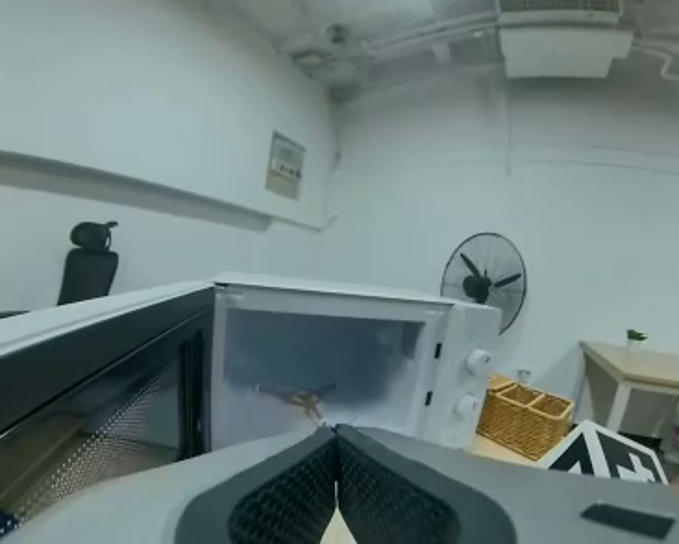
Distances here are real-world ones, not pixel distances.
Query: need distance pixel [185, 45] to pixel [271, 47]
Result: Around 2.9ft.
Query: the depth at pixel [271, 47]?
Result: Around 6.9ft.
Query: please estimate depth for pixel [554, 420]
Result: Around 1.2ft.
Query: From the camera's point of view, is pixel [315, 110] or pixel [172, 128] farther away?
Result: Pixel [315, 110].
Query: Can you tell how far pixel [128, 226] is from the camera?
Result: Around 4.9ft.
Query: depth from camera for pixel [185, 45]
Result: Around 4.9ft.
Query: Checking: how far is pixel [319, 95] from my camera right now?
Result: Around 8.9ft.
